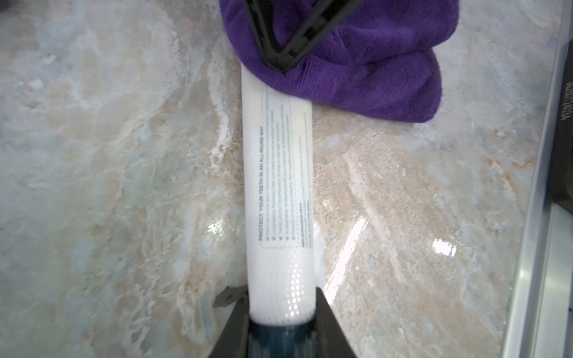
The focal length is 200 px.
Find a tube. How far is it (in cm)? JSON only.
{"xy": [279, 186], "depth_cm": 9.1}
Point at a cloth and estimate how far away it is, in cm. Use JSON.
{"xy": [356, 62], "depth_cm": 12.4}
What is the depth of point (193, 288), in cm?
9.6
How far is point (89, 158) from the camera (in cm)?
10.2
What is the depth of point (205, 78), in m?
0.124
